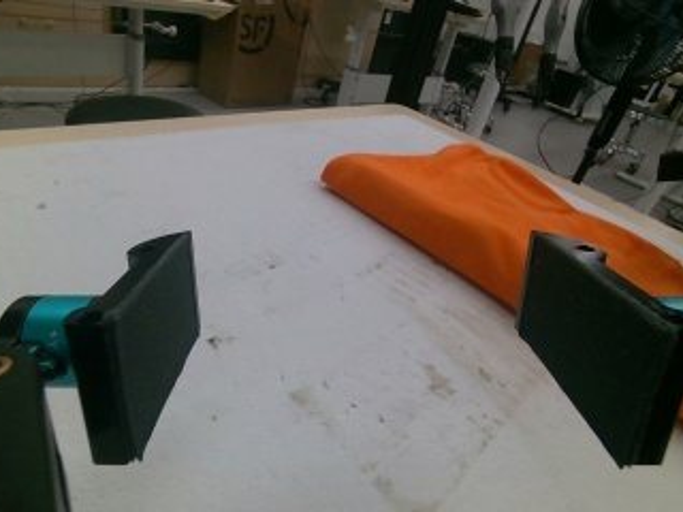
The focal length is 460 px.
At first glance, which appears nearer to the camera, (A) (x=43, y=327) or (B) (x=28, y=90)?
(A) (x=43, y=327)

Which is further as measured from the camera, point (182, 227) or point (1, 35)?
point (1, 35)

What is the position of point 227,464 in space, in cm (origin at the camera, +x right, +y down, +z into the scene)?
(-4.4, 8.0, 17.6)

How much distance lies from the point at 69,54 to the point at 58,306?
1.90 meters

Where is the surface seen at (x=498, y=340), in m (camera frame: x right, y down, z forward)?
(0.094, 0.051, 0.284)

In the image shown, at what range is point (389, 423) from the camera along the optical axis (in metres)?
0.21

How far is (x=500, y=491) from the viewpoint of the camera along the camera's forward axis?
0.647 ft

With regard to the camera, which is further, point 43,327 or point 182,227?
point 182,227

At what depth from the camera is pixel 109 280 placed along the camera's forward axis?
0.24m

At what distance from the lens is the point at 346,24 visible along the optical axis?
2.74 m

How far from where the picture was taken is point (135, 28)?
5.379 ft

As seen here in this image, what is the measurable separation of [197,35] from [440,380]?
105.45 inches

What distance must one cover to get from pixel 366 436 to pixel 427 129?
0.53 meters

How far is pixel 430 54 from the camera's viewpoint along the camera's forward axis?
144.2 cm

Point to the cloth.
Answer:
(504, 214)

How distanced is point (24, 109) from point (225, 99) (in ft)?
3.12

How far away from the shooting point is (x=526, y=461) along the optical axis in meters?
0.21

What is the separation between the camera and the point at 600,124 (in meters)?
1.64
